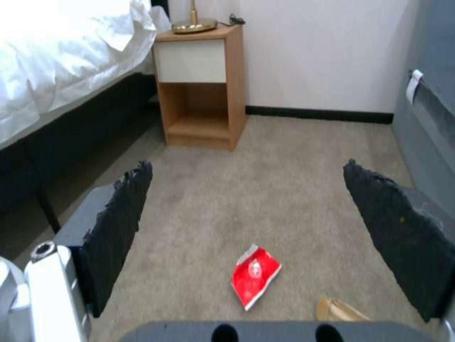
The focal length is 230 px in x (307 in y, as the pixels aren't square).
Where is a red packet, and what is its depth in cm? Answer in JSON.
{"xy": [256, 269], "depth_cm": 67.1}
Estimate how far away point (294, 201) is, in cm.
91.7
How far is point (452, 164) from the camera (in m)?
0.653
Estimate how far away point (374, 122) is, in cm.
129.3
